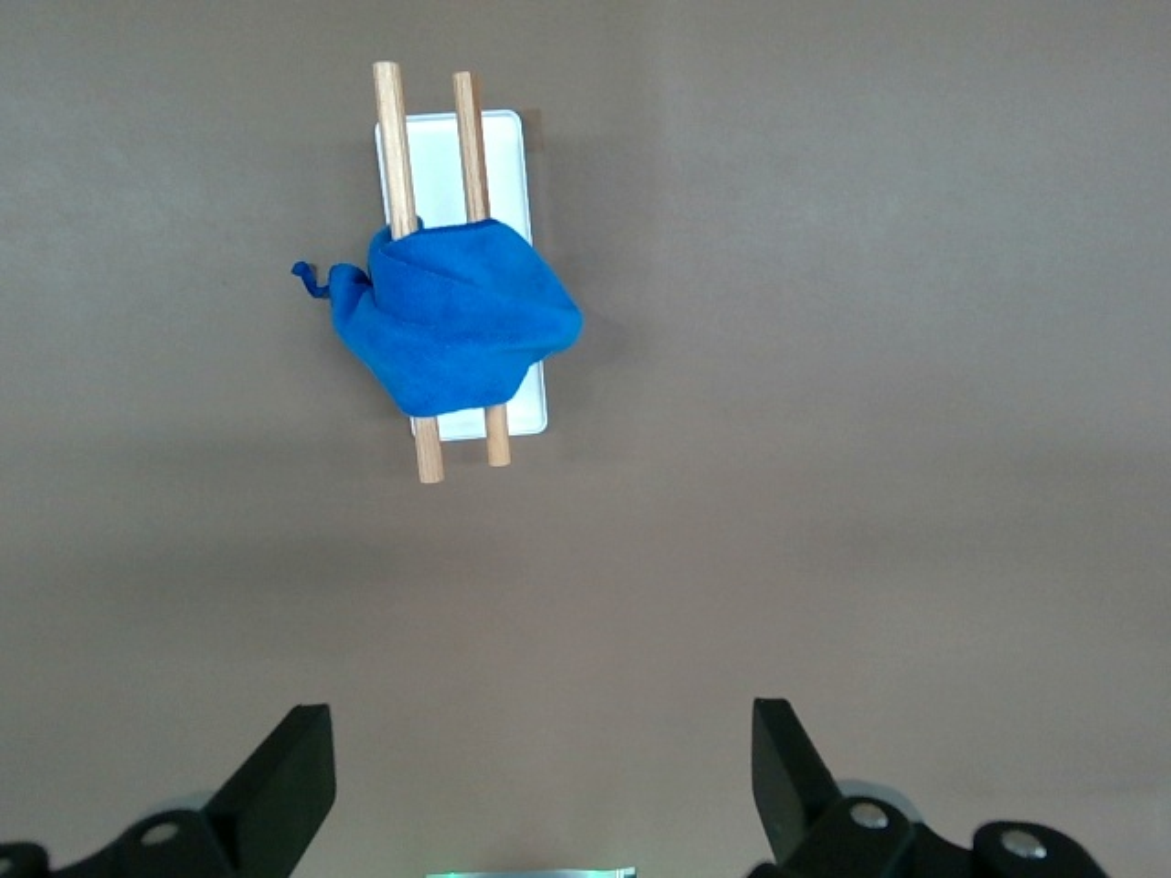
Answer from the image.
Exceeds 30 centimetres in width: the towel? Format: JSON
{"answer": false}
